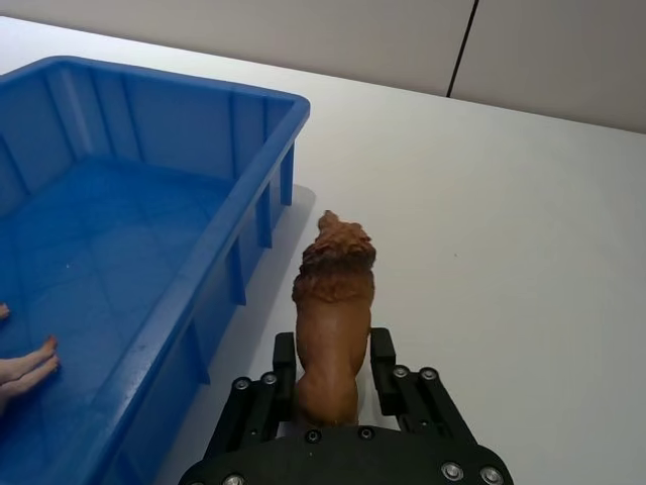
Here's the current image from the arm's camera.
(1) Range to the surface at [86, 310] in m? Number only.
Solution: 0.204
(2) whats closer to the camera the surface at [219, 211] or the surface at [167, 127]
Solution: surface at [219, 211]
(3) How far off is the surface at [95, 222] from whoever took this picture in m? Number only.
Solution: 0.254
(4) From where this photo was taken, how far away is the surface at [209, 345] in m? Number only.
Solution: 0.180
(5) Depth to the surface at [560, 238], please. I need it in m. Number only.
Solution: 0.295
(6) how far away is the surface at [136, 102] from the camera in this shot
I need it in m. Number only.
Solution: 0.273
